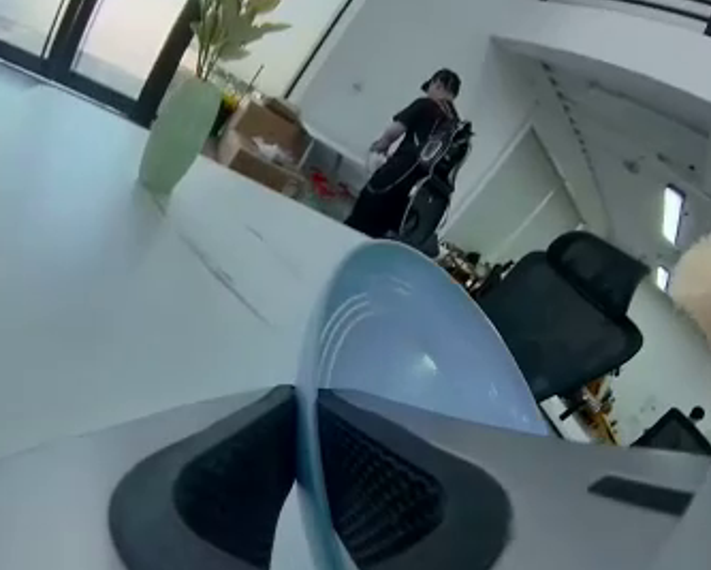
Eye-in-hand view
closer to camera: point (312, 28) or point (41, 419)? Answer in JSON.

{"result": "point (41, 419)"}

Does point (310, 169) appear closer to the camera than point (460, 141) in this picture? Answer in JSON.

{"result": false}

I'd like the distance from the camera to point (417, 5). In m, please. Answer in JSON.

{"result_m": 2.00}

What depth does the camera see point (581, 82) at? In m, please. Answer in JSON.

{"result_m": 2.49}

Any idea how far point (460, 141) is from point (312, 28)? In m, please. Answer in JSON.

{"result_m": 1.54}

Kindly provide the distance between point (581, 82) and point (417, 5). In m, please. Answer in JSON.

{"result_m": 1.80}

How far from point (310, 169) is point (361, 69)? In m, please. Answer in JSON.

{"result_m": 0.97}

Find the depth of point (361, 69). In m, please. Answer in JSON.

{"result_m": 2.21}

